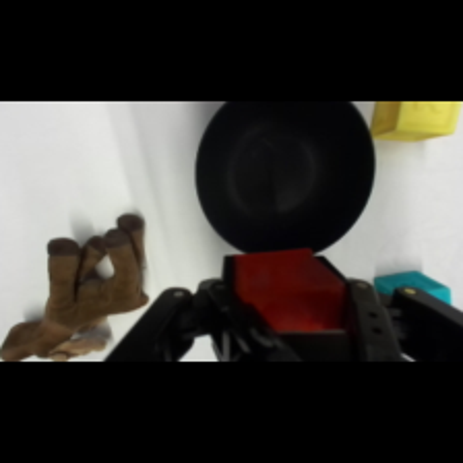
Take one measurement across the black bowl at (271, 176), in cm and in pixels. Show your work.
Physical span ≈ 17.6 cm
Edges: (197, 176), (373, 176)
Span in pixels = 373 - 197 = 176 px
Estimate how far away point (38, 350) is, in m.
0.319
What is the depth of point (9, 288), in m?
0.356
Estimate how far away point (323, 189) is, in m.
0.297
